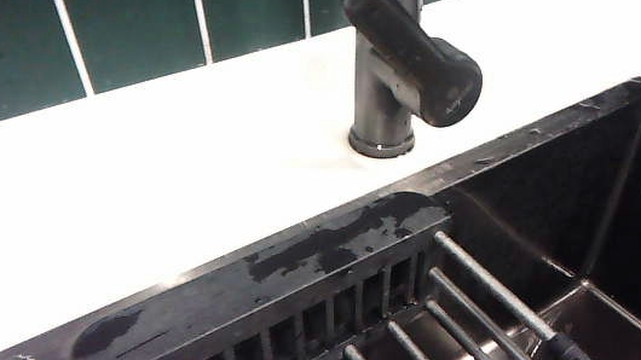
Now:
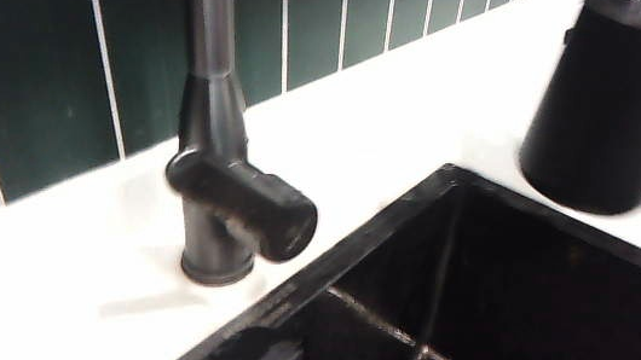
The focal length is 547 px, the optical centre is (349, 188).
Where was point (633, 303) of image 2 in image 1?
out of view
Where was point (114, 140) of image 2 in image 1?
[302, 15]
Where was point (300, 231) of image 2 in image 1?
[461, 95]
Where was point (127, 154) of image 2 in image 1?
[312, 30]
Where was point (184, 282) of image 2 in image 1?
[349, 152]
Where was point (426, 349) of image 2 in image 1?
[586, 282]
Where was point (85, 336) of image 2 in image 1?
[264, 180]
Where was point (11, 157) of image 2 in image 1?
[219, 18]
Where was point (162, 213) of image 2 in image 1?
[337, 95]
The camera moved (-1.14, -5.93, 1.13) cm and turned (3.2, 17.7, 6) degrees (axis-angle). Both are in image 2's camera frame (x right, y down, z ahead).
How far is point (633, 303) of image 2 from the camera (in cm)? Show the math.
Match in image 1: out of view, so can't triangulate
Depth: about 42.4 cm
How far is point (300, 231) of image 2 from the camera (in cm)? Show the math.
Match in image 1: (461, 95)
Lens distortion: small
With the camera's turn undone = (461, 95) rotated by (-3.2, -17.7, -6) degrees = (282, 125)
Disparity in y = 125 - 231 = -106 px
Pixels from centre = 125 - 188 = -63 px
Depth = (focal length * move down - pixels from centre * move ahead) / disparity = (547 * (-5.93) - (-63) * 1.13) / (-106) = (-3243.71 - (-71.19)) / (-106) = -3172.52 / (-106) = 29.9 cm
